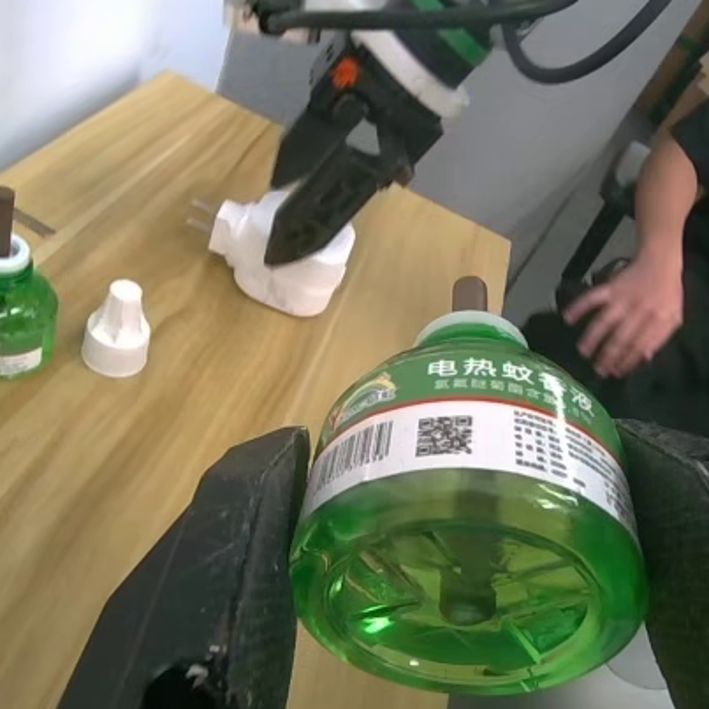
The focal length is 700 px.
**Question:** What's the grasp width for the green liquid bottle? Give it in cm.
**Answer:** 3.9

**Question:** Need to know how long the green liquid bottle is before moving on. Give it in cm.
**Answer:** 5.5

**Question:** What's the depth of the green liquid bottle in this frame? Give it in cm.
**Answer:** 7.1

